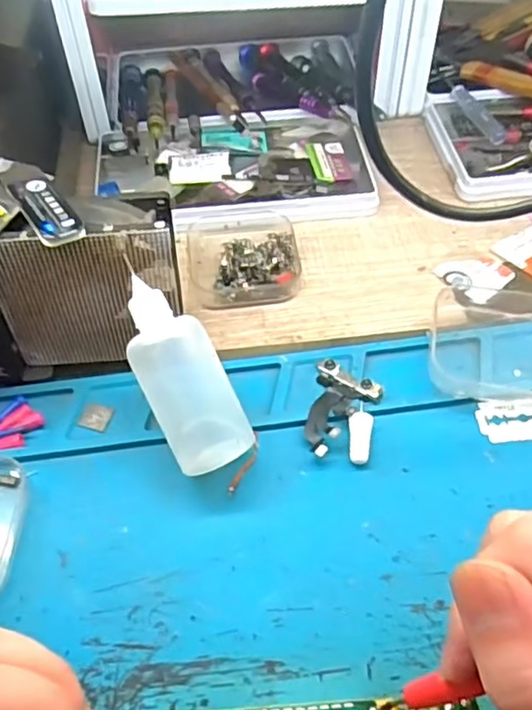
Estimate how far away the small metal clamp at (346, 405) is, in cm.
30.3
